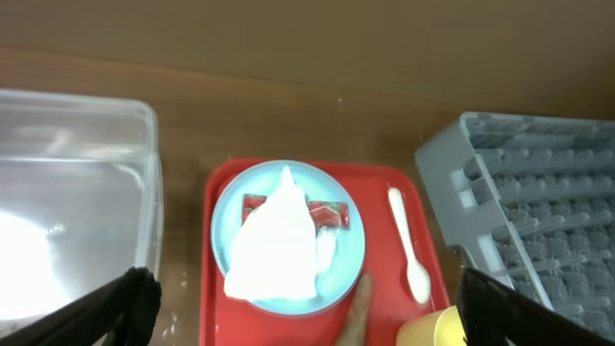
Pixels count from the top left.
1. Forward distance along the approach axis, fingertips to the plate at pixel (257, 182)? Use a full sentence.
The along-axis distance from the fingertips to the plate at pixel (257, 182) works out to 11.0 in.
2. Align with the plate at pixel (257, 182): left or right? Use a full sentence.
Horizontally, the plate at pixel (257, 182) is offset from the gripper to the left.
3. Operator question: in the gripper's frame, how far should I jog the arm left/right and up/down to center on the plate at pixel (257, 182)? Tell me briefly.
It's 2.5 in left and 4.4 in down.
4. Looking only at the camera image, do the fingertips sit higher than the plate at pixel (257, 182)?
No.
